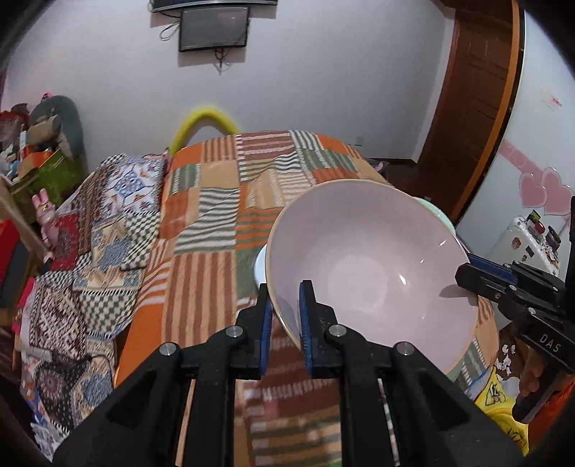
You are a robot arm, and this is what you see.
Prompt: Compare the depth of the surface at x=152, y=227 and the large pink bowl located at x=370, y=269. Which is farther?
Response: The surface at x=152, y=227.

Prompt: How much distance separates the camera from the yellow curved tube located at x=205, y=113?
Response: Roughly 1.183m.

Prompt: Estimate the distance between the camera and the surface at x=129, y=303.
Response: Roughly 0.384m.

Prompt: At what distance from the camera does the bed located at x=216, y=230 appear?
Response: Roughly 0.430m.

Prompt: depth from camera for the surface at x=391, y=311
Response: Roughly 0.157m.

Prompt: How far off is the surface at x=154, y=94 from whoever took this picture?
Response: Roughly 0.967m.

Prompt: the depth at the patterned cloth located at x=108, y=230?
Response: Roughly 0.485m.

